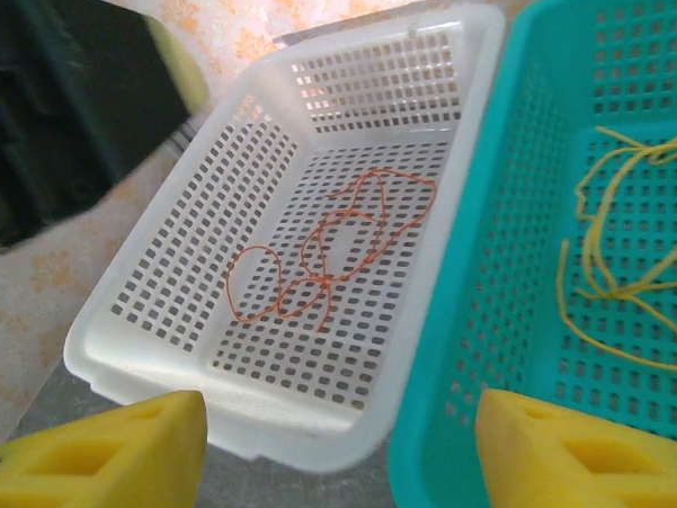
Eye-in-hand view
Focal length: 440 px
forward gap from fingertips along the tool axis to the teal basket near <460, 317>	10.3 cm
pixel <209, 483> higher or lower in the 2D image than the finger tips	lower
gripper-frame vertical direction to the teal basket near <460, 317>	down
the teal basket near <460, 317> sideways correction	5.6 cm right
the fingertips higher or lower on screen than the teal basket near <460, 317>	lower
